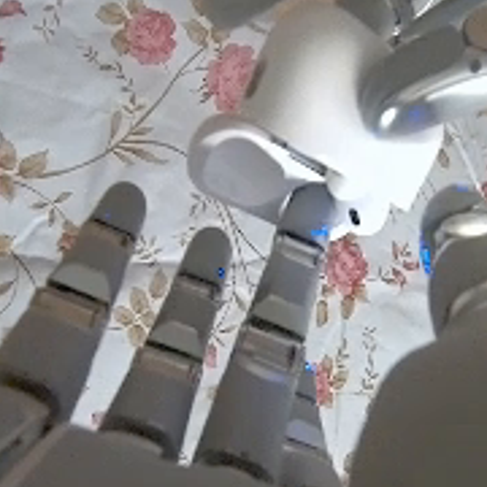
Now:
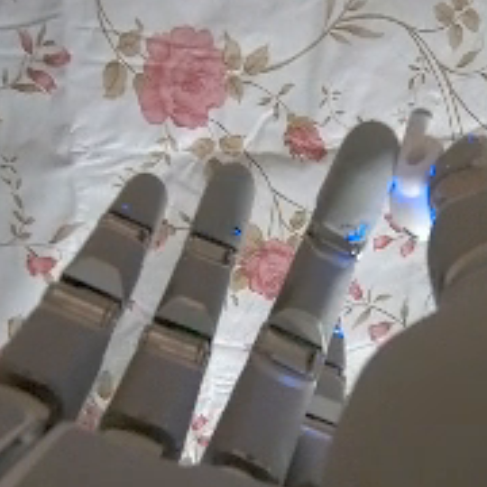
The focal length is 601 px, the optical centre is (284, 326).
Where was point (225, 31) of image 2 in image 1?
[0, 130]
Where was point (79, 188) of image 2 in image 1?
out of view
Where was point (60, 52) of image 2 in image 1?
out of view
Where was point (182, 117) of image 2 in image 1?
out of view
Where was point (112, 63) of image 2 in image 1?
out of view
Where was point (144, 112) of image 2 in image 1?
out of view
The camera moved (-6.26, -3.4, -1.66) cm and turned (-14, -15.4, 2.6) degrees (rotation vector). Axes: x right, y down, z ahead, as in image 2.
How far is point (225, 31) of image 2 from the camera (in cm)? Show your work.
Match in image 1: (0, 130)
Lens distortion: small, but non-square pixels can throw off triangulation
Depth ≈ 52.7 cm
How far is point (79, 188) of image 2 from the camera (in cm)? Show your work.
Match in image 1: out of view, so can't triangulate
Depth ≈ 53.6 cm
